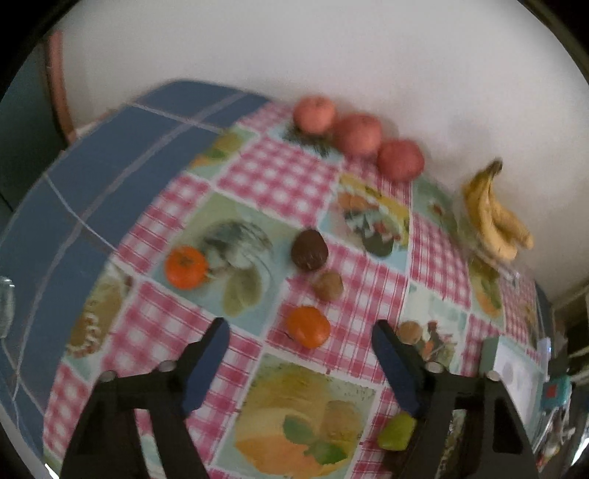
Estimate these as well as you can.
Looking through the camera, how would the small brown fruit at pixel column 328, row 288 have to move, left/right, up/down and forward/back, to end up at the small orange at pixel column 307, row 326? (in metres) -> Left 0.018 meters, down 0.025 meters, back 0.028 meters
if the fingers only open to 0.016 meters, is the small brown fruit at pixel column 328, row 288 too wide for them? Yes or no? -> Yes
In the robot's view, is the small orange at pixel column 307, row 326 narrower than 0.068 meters? Yes or no? -> Yes
